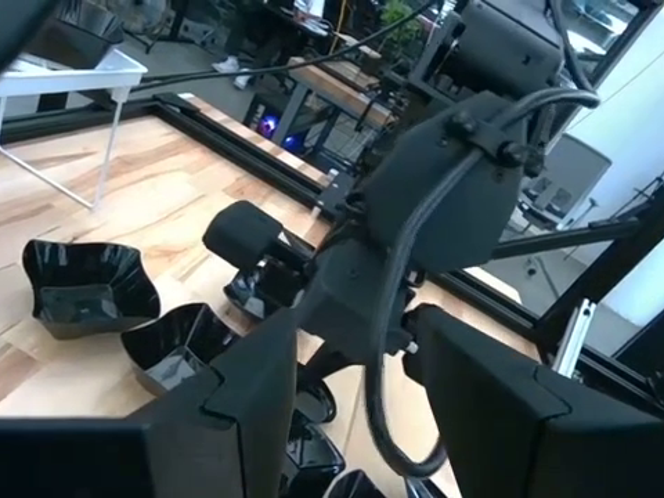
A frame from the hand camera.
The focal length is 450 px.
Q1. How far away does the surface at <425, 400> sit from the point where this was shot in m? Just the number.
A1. 0.48

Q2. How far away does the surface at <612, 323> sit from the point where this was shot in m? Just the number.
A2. 3.45

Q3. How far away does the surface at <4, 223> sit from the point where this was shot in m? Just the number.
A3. 0.39

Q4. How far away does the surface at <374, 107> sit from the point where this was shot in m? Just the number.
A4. 1.83

